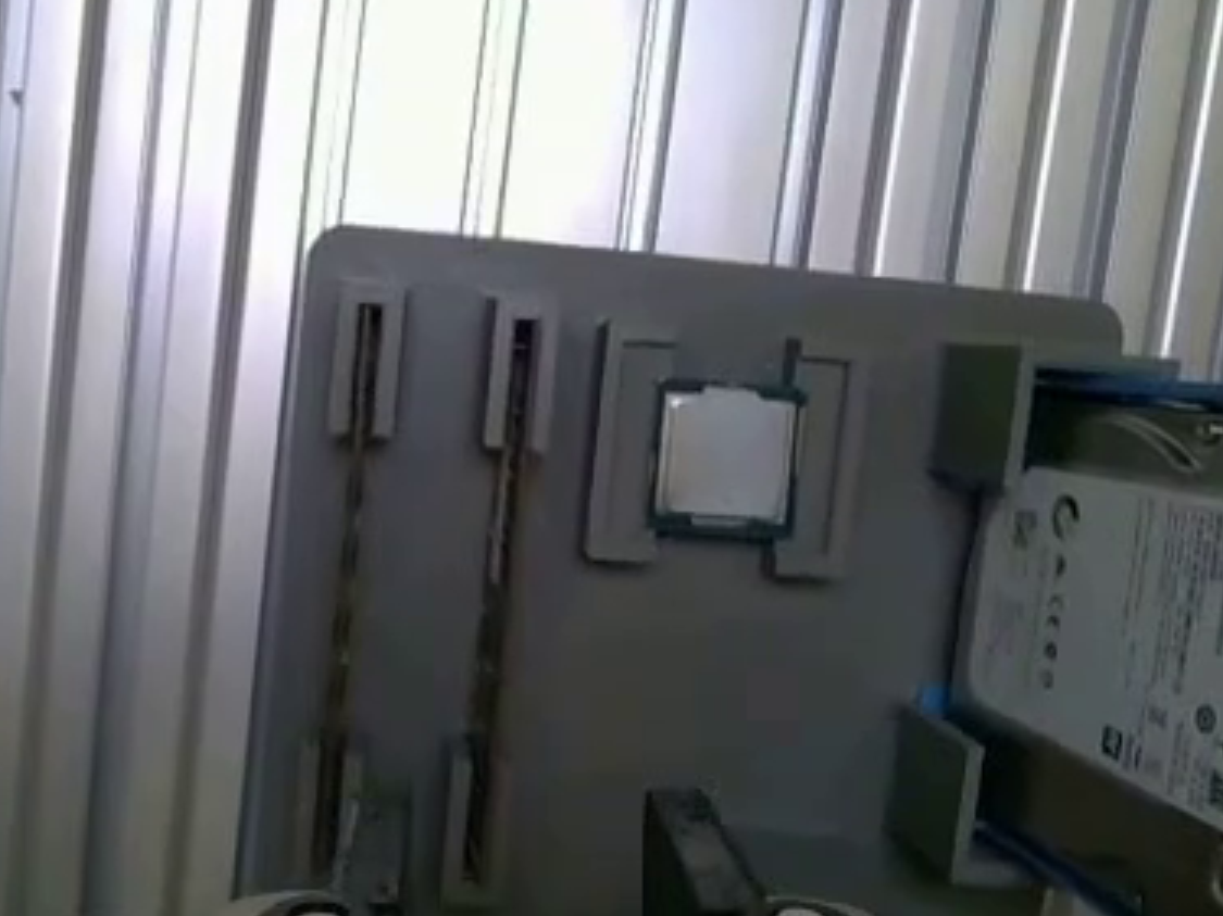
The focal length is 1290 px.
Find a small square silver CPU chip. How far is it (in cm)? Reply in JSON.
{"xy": [728, 435], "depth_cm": 30.7}
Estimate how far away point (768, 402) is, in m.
0.307
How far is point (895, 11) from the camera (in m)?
0.318
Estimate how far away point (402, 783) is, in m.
0.320
